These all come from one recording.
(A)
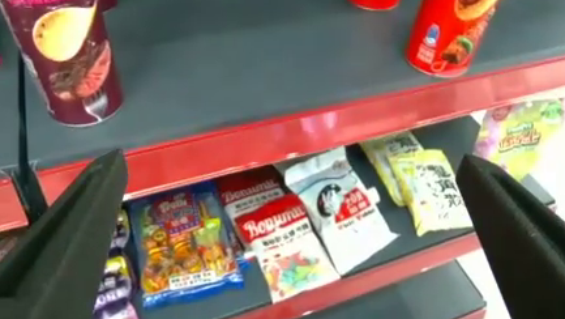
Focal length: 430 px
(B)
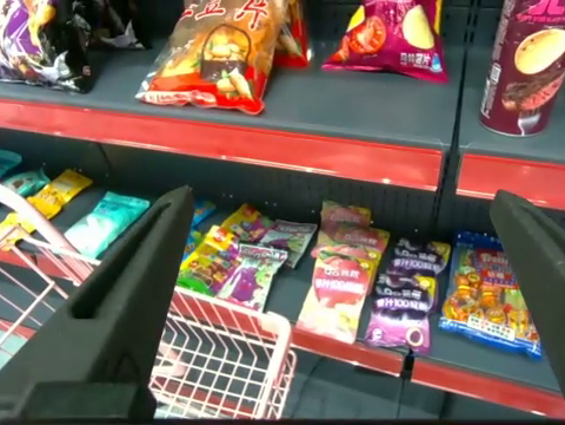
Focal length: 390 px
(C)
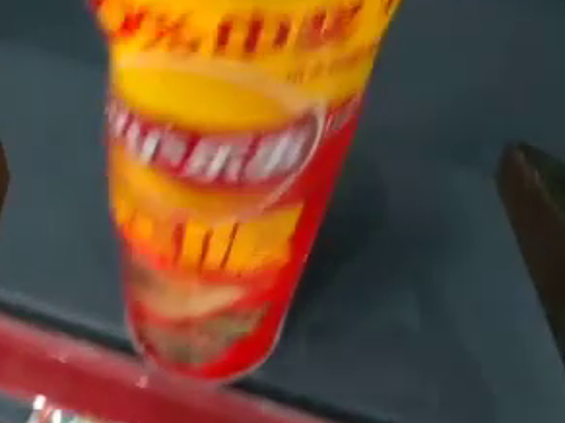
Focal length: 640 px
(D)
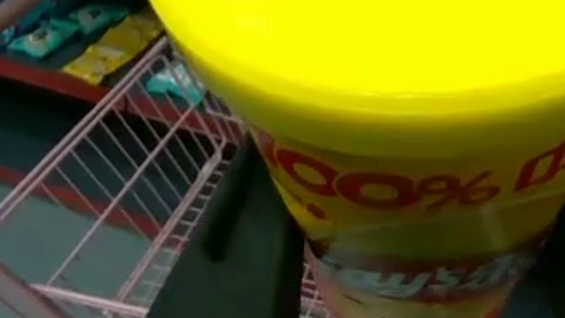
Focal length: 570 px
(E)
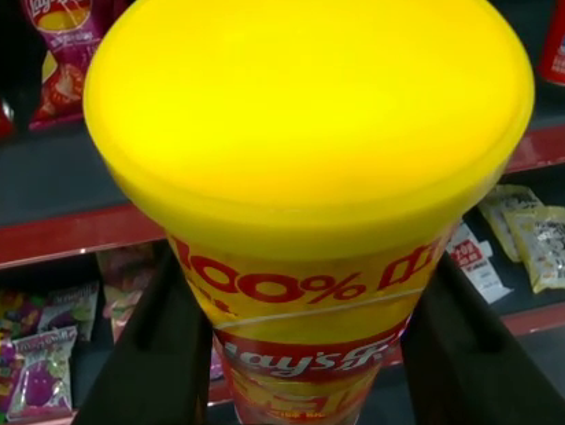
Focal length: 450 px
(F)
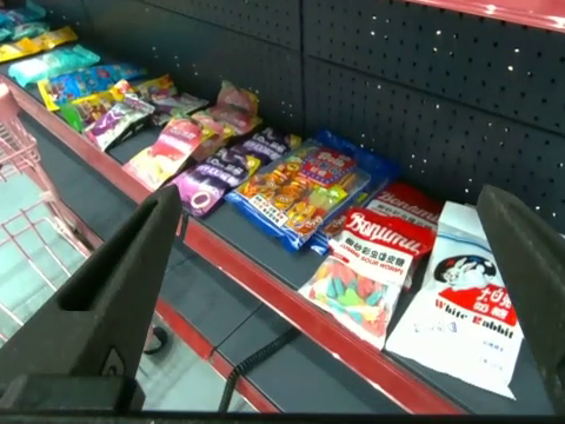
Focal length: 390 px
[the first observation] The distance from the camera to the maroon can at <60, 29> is 289 millimeters.
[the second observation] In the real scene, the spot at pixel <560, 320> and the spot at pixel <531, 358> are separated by 634 millimeters, point to point.
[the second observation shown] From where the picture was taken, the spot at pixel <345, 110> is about 429 millimeters away.
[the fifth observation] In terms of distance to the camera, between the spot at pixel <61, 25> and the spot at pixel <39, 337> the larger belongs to the spot at pixel <39, 337>.
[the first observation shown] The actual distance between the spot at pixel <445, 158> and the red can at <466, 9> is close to 564 millimeters.
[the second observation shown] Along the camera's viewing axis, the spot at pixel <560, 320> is 85 millimeters out.
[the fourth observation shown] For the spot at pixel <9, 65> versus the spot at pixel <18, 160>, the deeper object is the spot at pixel <18, 160>.
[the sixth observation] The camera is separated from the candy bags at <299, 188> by 617 millimeters.
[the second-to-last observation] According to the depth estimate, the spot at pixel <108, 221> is 417 millimeters from the camera.
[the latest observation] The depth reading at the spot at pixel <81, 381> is 67 millimeters.
